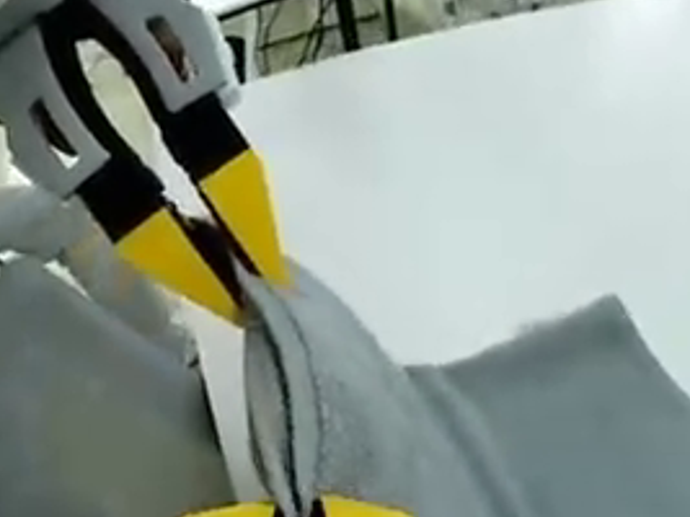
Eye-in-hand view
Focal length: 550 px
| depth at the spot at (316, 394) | 13.9cm |
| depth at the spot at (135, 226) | 16.3cm |
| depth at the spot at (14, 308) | 27.1cm |
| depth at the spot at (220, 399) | 37.6cm |
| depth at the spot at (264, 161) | 60.3cm |
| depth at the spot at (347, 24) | 100.1cm |
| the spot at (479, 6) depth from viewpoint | 311.6cm |
